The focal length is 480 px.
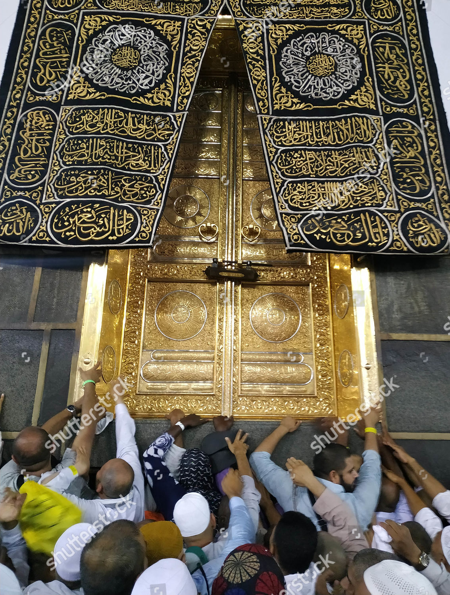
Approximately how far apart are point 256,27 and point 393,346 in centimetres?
296

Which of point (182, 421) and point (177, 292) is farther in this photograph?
point (177, 292)

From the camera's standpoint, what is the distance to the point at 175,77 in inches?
158

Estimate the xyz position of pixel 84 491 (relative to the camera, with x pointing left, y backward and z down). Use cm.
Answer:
(76, -259, 105)

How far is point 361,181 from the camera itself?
3703 millimetres

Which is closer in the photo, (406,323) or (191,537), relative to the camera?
(191,537)

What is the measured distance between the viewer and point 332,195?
12.0 ft

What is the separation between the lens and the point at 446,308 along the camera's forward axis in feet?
12.6

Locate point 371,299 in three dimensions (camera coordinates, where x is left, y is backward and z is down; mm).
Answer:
(-1199, -3926, 18)

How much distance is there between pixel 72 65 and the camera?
4062 mm

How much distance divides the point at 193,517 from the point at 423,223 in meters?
2.64

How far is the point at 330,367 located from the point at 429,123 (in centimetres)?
223

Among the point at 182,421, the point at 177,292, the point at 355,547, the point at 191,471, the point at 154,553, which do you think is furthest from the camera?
the point at 177,292

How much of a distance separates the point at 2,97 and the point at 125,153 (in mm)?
1194

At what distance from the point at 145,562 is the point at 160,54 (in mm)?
3842

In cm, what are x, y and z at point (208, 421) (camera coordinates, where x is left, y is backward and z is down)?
(12, -352, 91)

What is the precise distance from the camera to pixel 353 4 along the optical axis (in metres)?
4.34

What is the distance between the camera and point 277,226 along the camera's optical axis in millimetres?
4930

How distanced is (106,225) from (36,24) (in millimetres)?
2176

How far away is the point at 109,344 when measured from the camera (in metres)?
4.06

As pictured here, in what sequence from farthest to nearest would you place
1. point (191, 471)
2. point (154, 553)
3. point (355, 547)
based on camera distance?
point (191, 471) → point (355, 547) → point (154, 553)

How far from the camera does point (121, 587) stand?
163 centimetres
